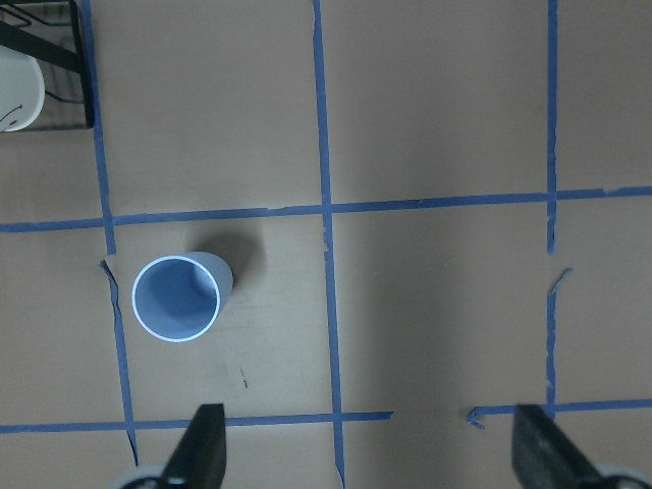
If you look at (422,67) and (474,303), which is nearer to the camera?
(422,67)

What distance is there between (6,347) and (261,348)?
11.13 inches

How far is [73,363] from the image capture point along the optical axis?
52.0 cm

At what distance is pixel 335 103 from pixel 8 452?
540 mm

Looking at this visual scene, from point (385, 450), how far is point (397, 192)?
0.947 ft

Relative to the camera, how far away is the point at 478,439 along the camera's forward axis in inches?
20.58

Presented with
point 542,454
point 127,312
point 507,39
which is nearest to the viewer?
point 542,454

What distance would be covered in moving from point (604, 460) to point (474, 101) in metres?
0.421

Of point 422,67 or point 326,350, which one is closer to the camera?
point 422,67

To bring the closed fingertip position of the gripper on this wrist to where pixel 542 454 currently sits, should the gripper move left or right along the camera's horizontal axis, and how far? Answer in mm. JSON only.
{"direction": "right", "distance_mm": 45}

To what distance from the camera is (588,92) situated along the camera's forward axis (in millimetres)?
461

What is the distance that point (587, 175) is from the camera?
0.474m

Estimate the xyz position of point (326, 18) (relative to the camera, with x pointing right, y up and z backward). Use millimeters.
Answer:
(-4, 217, -456)

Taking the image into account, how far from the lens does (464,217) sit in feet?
1.587

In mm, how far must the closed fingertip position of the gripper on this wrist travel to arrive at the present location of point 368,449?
407

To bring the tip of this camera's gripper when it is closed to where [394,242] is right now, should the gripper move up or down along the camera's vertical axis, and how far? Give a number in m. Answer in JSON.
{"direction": "up", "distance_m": 0.059}

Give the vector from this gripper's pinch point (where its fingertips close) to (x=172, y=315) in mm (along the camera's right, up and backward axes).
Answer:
(-161, -9, -284)

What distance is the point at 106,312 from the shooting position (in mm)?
509

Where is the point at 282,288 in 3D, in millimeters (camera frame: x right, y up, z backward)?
(-51, -48, -501)

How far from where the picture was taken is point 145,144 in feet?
1.571

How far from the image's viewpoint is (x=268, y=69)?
1.524ft

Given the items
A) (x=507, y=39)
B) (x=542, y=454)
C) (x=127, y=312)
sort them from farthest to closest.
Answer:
(x=127, y=312), (x=507, y=39), (x=542, y=454)

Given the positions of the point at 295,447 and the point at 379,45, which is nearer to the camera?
the point at 379,45

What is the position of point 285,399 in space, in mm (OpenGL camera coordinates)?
(-50, -173, -521)

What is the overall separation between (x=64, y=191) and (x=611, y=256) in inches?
22.47

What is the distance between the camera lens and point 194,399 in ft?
1.718

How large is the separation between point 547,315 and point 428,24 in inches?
12.60
